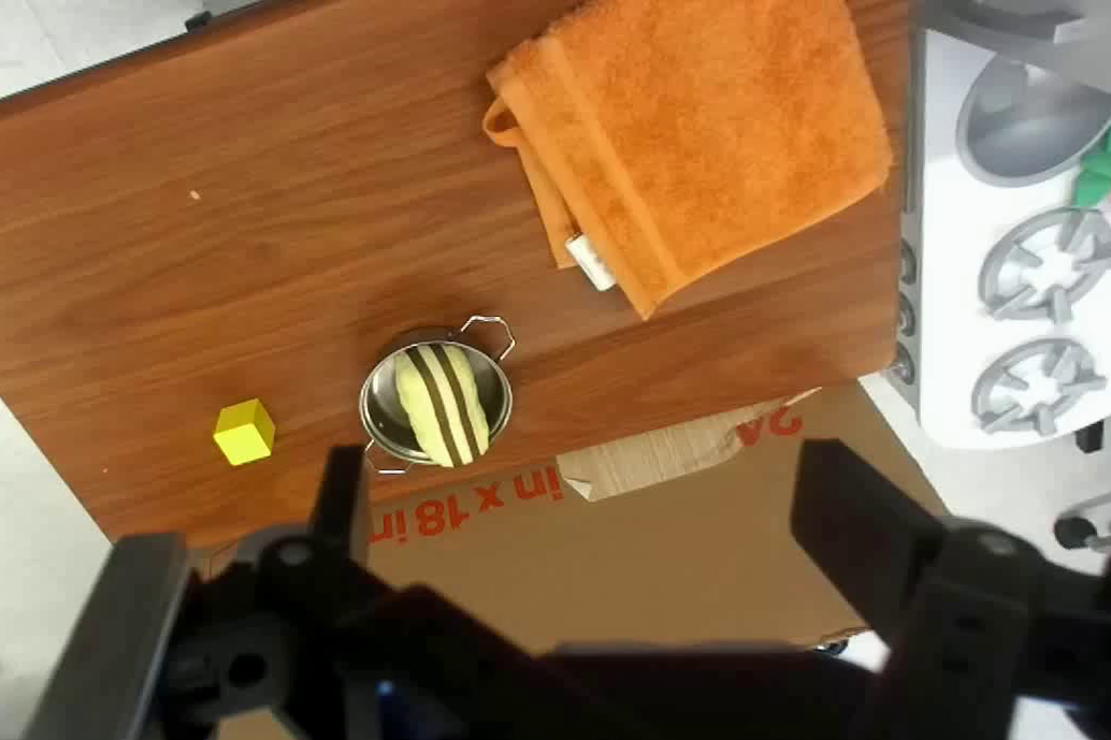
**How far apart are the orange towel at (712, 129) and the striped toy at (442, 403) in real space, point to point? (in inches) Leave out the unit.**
8.6

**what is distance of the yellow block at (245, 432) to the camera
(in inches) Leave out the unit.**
20.8

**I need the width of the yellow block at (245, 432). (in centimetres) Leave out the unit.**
4.1

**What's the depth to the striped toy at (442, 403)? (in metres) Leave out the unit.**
0.486

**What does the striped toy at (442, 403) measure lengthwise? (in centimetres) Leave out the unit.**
8.4

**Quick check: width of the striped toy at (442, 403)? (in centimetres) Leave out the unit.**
4.5

